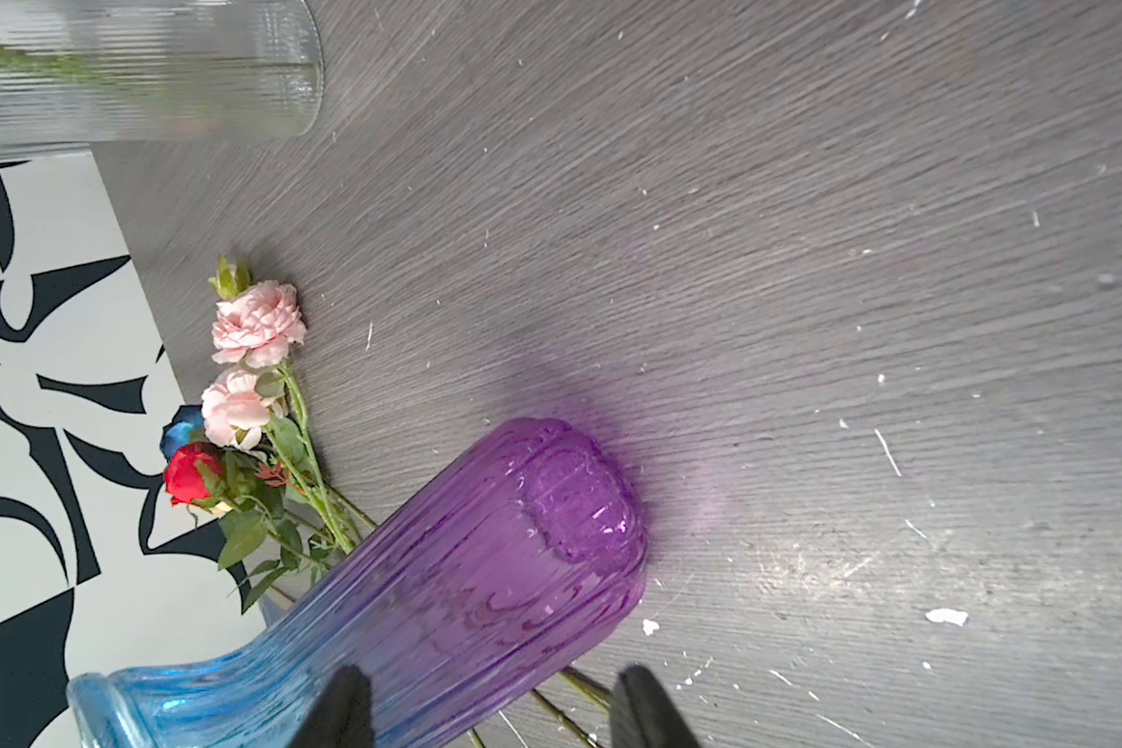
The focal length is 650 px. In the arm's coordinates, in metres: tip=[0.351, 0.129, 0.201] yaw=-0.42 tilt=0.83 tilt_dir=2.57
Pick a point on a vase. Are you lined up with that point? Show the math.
Vase: at (423, 627)
Spot straight below the gripper: (902, 346)
Gap right in the picture ≈ -0.108 m
Gap up in the picture ≈ -0.105 m
Picture right, in the arm's axes = (cos(yaw), sin(yaw)) = (cos(-0.42), sin(-0.42)) = (0.913, -0.408)
Picture up, in the arm's axes = (-sin(yaw), cos(yaw)) = (0.408, 0.913)
Move = gap right × picture right + gap up × picture up = -0.108 × (0.913, -0.408) + (-0.105) × (0.408, 0.913) = (-0.141, -0.052) m
New position = tip + move = (0.351, 0.129) + (-0.141, -0.052) = (0.210, 0.077) m
Length of the move = √((-0.141)² + (-0.052)²) = 0.150 m
Lined up (within 0.02 m)? 0.150 ≥ 0.02, so no
